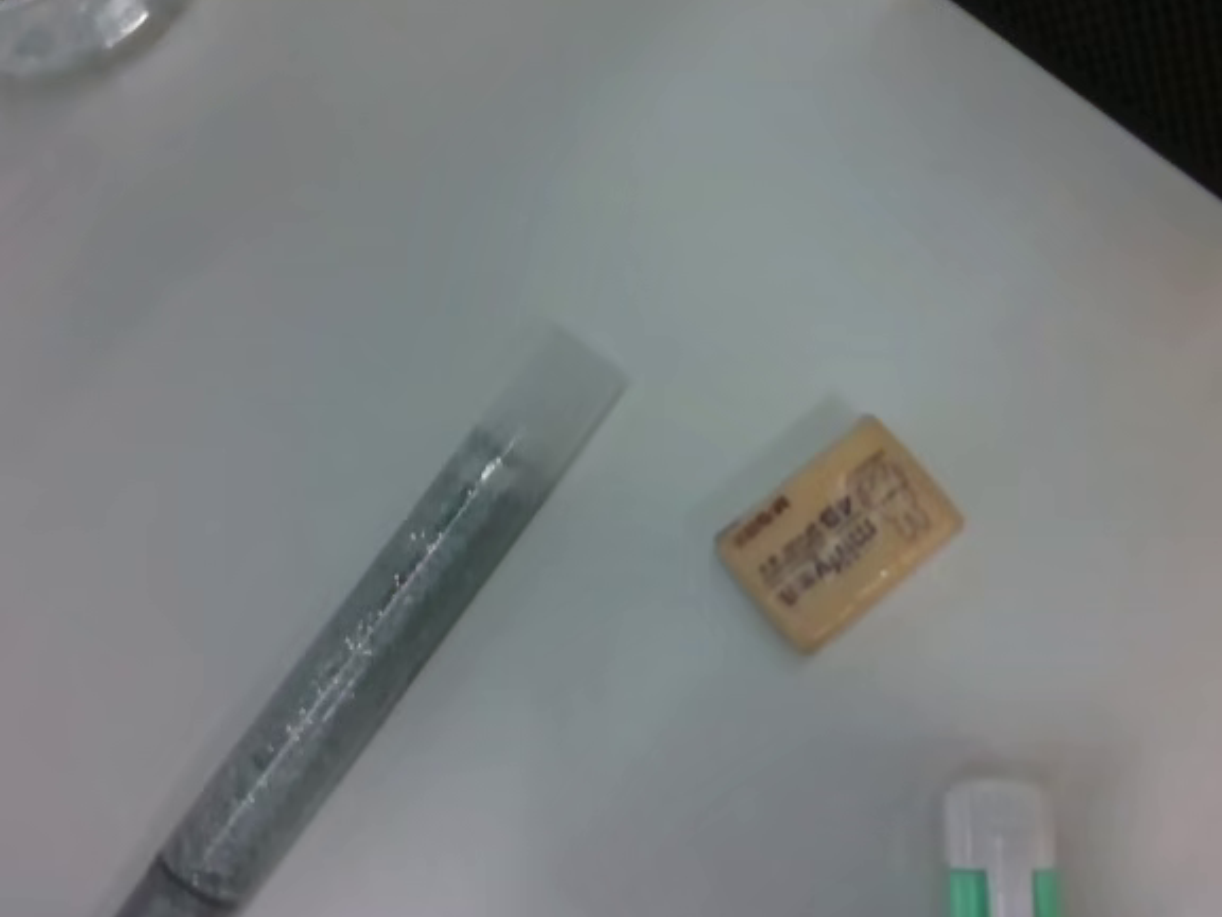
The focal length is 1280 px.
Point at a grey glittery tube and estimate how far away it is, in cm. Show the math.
Location: (427, 576)
Edge pixels: (330, 621), (410, 681)
Size in pixels = sqrt((410 - 330)^2 + (681 - 621)^2) = 100 px
True size ≈ 1.5 cm
Depth = focal length * true size / size in pixels = 1280 * 1.5 / 100 = 19.2 cm
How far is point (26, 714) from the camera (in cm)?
20.1
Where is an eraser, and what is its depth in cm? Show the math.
Location: (851, 525)
Edge pixels: (755, 602), (920, 465)
Size in pixels = sqrt((920 - 755)^2 + (602 - 465)^2) = 214 px
True size ≈ 3.2 cm
Depth = focal length * true size / size in pixels = 1280 * 3.2 / 214 = 19.1 cm
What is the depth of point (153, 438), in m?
0.209
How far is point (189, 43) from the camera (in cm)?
22.5
